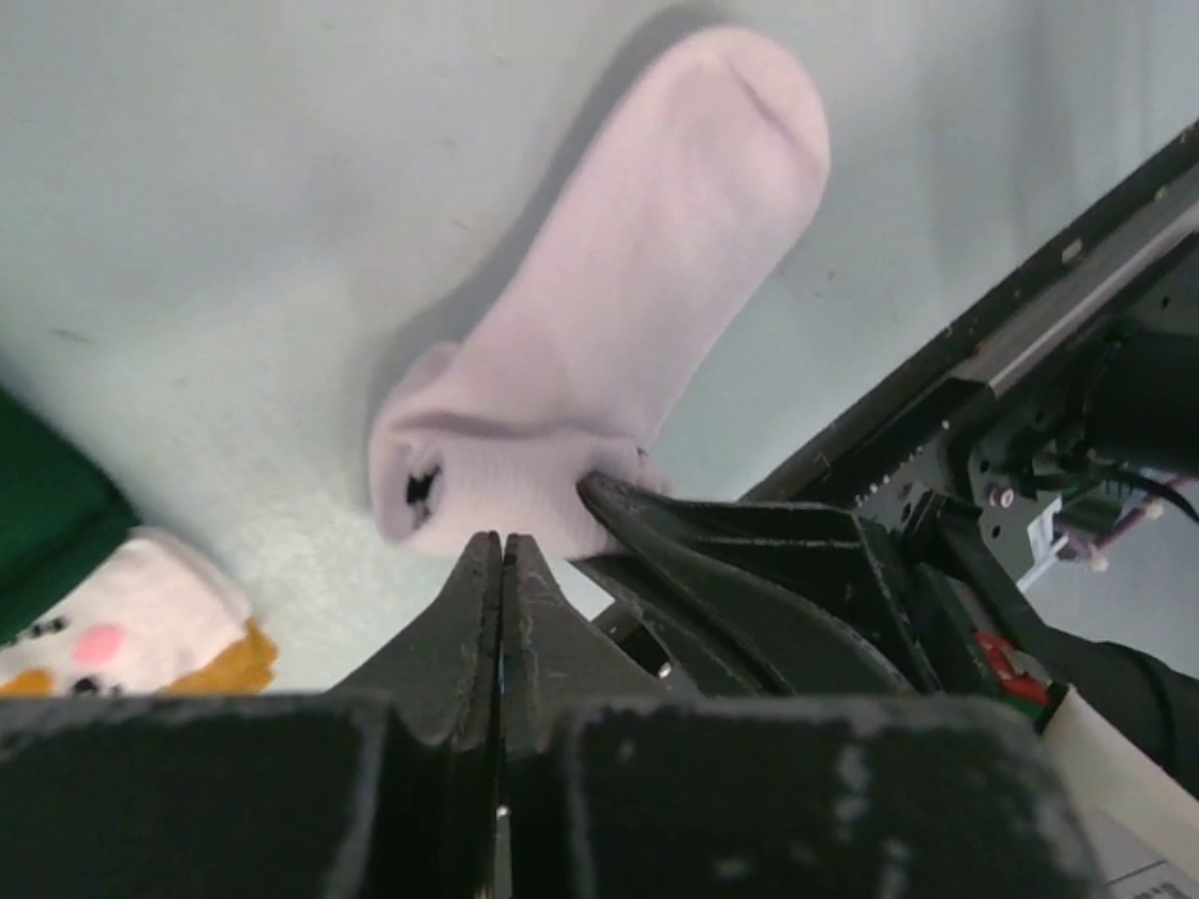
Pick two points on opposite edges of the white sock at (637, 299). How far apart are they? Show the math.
Physical size ≈ 18.6 cm
Opposite edges: (438, 553), (810, 80)
Size in the image = √((810 - 438)² + (553 - 80)²) = 602 px
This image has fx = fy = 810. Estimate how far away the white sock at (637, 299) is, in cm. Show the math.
Depth = focal length × physical size / size in the image = 810 × 18.6 / 602 = 25.0 cm
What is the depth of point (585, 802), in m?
0.031
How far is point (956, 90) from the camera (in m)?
0.301
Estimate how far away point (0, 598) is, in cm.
17.5
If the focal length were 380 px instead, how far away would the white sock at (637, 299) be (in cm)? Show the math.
Depth = focal length × physical size / size in the image = 380 × 18.6 / 602 = 11.7 cm
